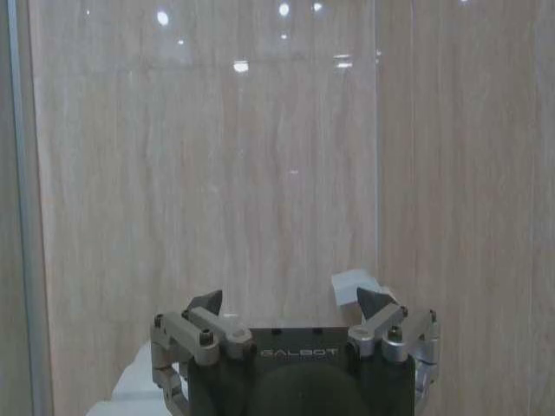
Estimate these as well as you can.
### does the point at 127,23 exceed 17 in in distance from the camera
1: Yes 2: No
1: Yes

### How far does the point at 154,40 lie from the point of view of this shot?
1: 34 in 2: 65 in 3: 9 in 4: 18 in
1: 34 in

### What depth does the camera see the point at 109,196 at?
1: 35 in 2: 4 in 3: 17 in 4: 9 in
1: 35 in

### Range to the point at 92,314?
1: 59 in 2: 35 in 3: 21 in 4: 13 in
2: 35 in

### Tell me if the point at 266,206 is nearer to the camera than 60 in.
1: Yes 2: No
1: Yes

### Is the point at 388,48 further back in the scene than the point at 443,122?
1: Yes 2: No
1: Yes

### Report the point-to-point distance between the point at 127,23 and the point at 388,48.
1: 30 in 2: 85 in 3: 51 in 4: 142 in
1: 30 in

